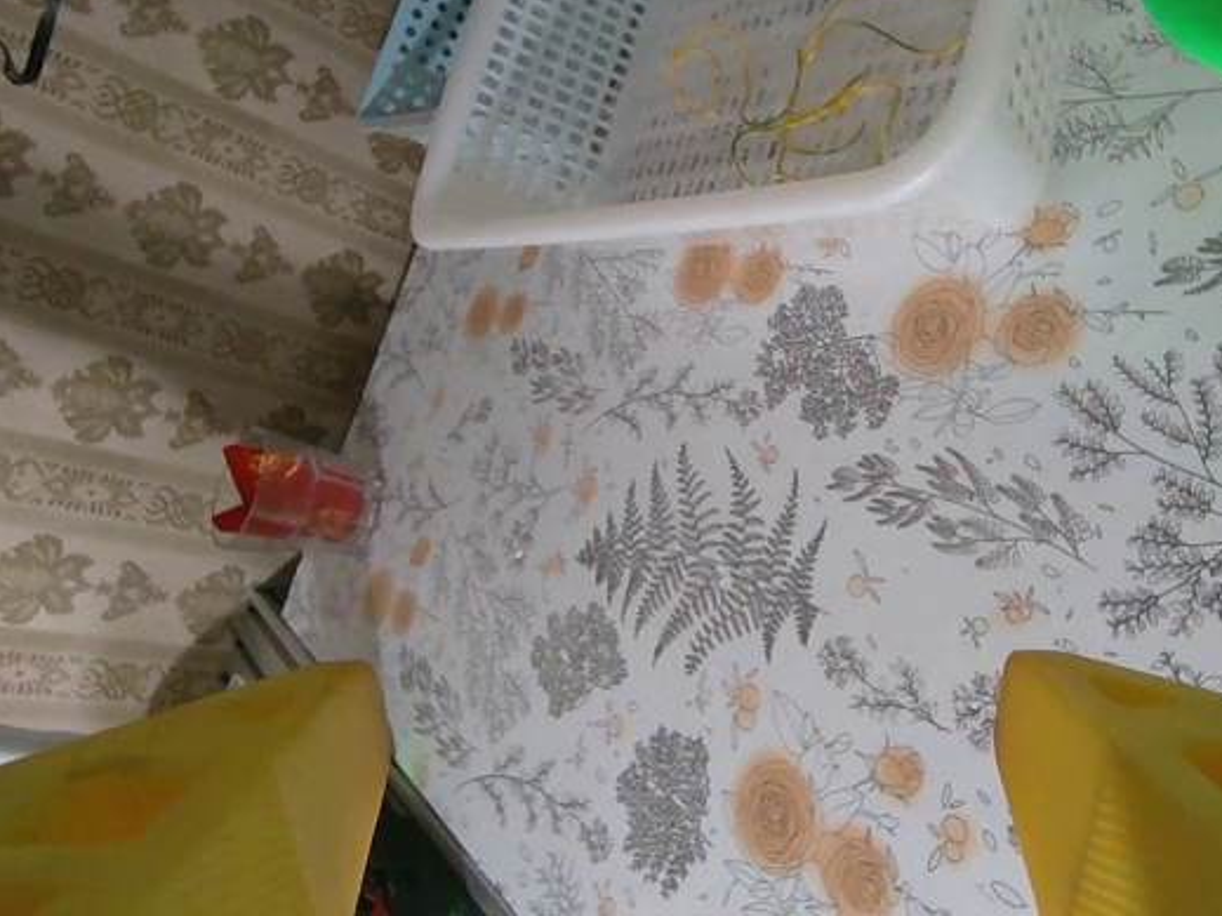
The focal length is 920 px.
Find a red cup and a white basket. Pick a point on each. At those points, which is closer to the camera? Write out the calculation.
Red cup: at (286, 493), depth ≈ 61.2 cm
White basket: at (698, 198), depth ≈ 31.4 cm
Comparison: 31.4 < 61.2
Closer: white basket
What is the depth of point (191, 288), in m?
0.71
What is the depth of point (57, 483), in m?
0.67
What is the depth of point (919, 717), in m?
0.31
